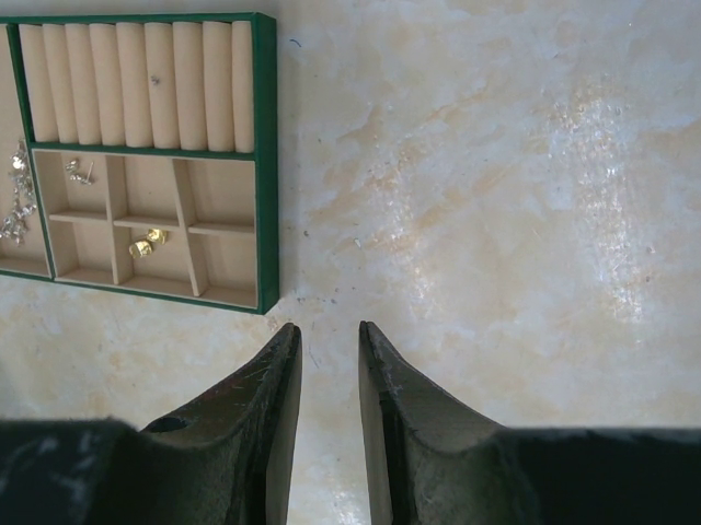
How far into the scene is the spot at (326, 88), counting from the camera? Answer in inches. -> The spot at (326, 88) sits about 9.6 inches away.
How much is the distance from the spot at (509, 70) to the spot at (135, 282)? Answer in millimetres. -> My estimate is 242 millimetres.
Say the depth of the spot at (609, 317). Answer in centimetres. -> The spot at (609, 317) sits about 24.3 centimetres away.
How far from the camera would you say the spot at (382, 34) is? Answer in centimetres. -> The camera is 22.9 centimetres from the spot at (382, 34).
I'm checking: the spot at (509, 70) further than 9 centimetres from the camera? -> yes
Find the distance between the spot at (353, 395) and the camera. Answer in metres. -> Roughly 0.297 metres.
